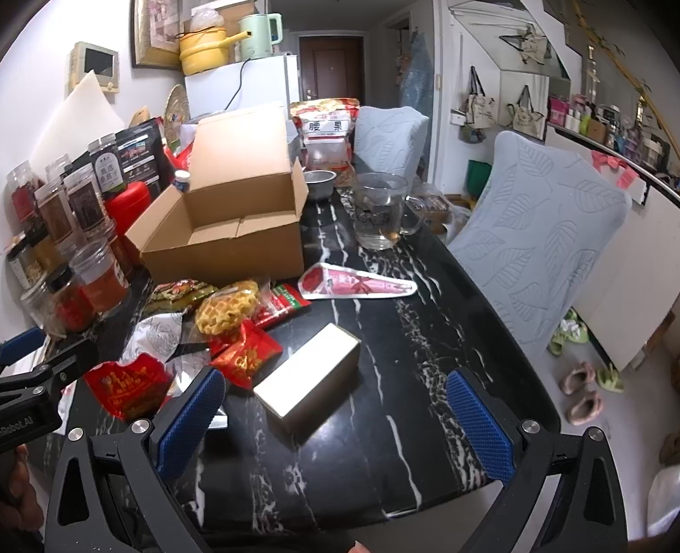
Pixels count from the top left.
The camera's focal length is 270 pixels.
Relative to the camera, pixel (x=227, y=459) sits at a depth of 0.6 feet.
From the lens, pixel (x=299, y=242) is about 1.2 feet away.
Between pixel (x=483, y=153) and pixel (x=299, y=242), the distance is 7.5 feet.
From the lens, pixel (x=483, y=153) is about 6.4 feet away.
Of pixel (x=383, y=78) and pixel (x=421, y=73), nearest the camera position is pixel (x=421, y=73).
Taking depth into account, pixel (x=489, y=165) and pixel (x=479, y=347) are 7.3 feet apart.
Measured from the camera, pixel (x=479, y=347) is 0.9 feet away.
